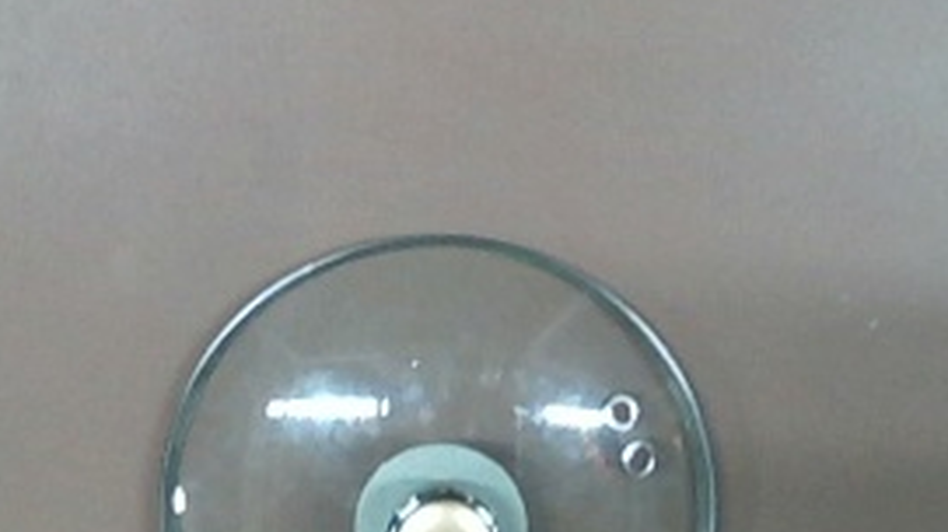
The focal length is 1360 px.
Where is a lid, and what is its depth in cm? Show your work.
Position in the image: (439, 477)
Endpoints: (166, 505), (711, 505)
Apparent size = 711 − 166 = 545 px
True size ≈ 23.7 cm
Distance = focal length × true size / apparent size = 1360 × 23.7 / 545 = 59.1 cm
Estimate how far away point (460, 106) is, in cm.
57.9
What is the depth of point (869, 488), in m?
0.586
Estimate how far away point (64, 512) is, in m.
0.599
